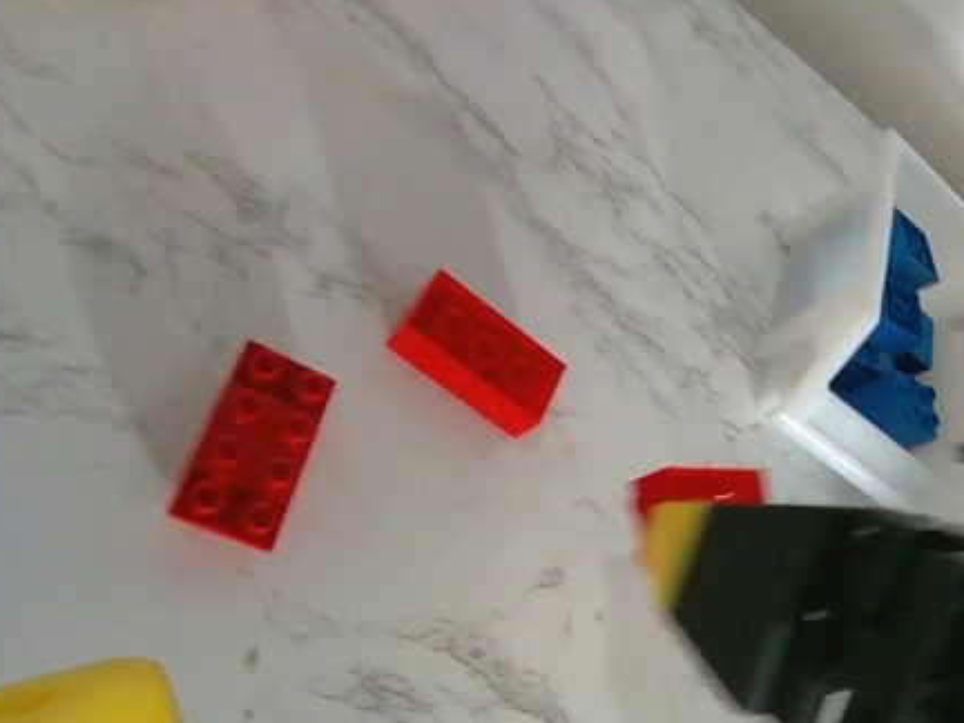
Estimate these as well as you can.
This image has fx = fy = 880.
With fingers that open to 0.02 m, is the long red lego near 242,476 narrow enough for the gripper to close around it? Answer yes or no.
No.

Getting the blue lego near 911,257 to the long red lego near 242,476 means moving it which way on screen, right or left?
left

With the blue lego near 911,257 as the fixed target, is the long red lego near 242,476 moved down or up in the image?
up

